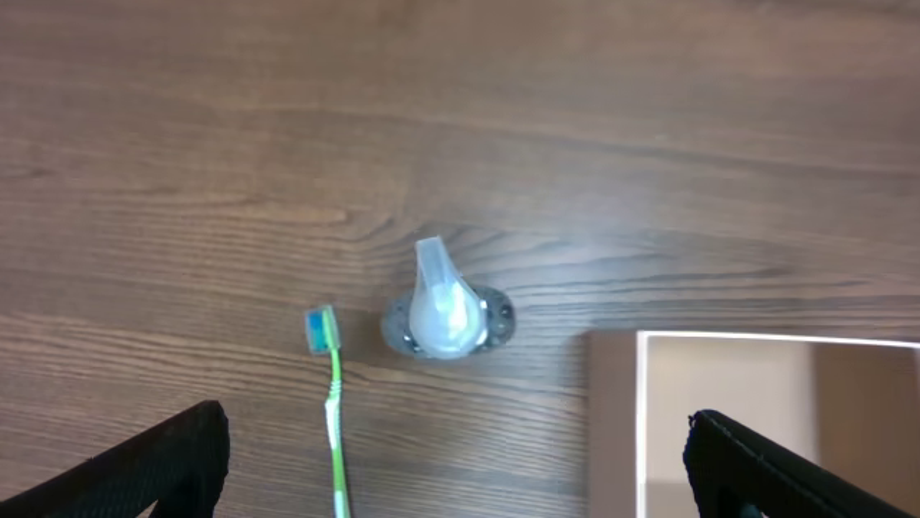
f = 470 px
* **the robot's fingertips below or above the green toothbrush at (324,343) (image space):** below
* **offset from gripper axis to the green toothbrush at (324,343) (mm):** 108 to the left, 148 down
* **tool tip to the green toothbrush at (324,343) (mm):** 294
